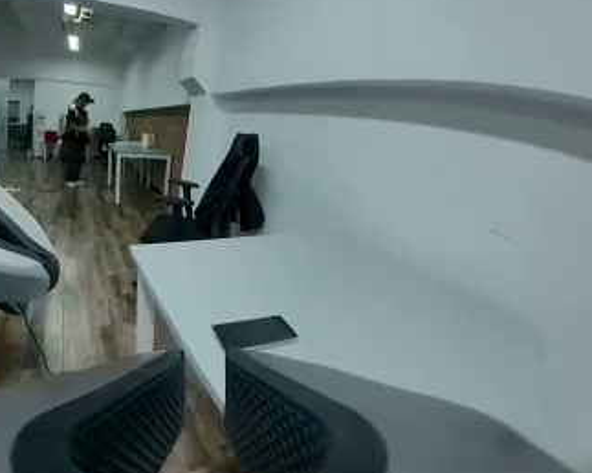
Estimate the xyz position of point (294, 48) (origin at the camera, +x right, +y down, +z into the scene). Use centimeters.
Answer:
(4.6, -113.6, 150.7)

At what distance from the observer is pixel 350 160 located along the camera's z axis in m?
1.513

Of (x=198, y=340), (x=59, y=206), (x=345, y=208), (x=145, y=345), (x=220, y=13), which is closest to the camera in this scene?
(x=198, y=340)

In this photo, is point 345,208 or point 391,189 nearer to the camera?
point 391,189

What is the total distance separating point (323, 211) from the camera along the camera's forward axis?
5.529ft

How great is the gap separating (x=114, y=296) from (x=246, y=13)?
2.351 meters

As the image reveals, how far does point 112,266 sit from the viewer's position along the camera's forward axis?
1.787 m

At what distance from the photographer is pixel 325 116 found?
1.597 m

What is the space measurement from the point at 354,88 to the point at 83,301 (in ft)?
6.720

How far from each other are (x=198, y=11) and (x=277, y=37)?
1.106m

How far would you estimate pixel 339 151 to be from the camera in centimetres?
155.8

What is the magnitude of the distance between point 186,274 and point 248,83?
5.571 feet

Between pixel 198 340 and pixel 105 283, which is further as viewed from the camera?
pixel 105 283

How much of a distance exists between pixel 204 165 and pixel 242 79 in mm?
898

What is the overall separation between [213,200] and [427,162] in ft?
4.166

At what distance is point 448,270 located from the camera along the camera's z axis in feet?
3.931

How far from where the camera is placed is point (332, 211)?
1636 millimetres

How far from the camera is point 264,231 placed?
2.094 meters

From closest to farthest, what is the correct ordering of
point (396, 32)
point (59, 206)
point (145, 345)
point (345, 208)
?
point (145, 345), point (396, 32), point (345, 208), point (59, 206)

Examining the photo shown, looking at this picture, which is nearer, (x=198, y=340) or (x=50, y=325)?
(x=198, y=340)

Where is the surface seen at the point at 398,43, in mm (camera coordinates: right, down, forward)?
(497, -820, 1083)

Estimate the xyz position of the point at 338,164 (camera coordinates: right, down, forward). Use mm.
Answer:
(246, -403, 1574)

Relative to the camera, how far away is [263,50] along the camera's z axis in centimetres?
170.5
